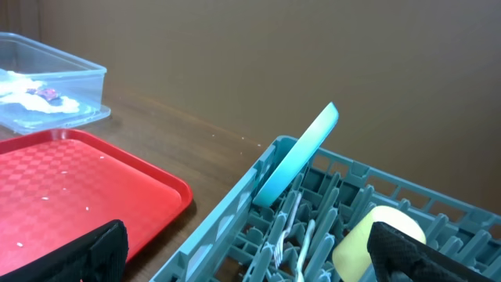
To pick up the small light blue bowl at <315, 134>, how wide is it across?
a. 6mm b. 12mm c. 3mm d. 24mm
d.
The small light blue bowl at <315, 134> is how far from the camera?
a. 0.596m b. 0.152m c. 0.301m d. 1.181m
c.
